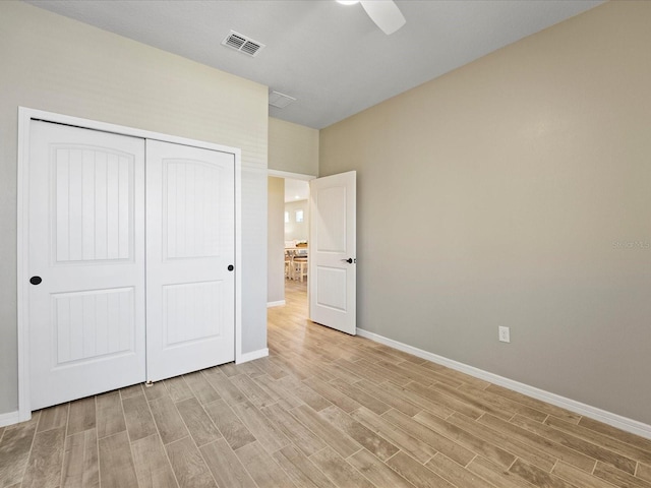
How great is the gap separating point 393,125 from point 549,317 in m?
2.45

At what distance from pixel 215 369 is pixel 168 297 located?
83cm

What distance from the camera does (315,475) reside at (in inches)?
62.9

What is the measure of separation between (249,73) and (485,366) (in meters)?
3.55

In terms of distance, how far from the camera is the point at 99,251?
7.81 feet

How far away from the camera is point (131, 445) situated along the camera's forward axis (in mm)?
1818

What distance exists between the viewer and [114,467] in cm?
165

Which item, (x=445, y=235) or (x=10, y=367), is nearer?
(x=10, y=367)

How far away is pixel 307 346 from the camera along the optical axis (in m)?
3.48

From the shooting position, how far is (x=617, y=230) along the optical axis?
6.70 ft

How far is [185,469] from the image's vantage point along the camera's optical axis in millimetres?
1641

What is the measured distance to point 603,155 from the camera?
2092 millimetres

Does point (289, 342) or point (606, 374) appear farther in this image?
point (289, 342)

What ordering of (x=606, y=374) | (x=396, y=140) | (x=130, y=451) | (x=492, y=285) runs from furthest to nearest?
1. (x=396, y=140)
2. (x=492, y=285)
3. (x=606, y=374)
4. (x=130, y=451)

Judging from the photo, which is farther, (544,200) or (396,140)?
(396,140)

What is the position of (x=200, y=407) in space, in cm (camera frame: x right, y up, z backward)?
(-93, -122, -225)

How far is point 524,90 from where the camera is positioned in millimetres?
2455

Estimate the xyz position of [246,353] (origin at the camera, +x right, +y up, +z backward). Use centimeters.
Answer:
(-81, -113, -309)

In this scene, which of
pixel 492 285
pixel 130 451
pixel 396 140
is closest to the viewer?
pixel 130 451

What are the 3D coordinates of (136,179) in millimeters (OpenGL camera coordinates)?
(-1584, 542, -2518)

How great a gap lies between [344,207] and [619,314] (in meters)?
2.76

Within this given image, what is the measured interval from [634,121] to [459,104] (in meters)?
1.29

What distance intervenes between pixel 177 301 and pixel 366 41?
2780mm
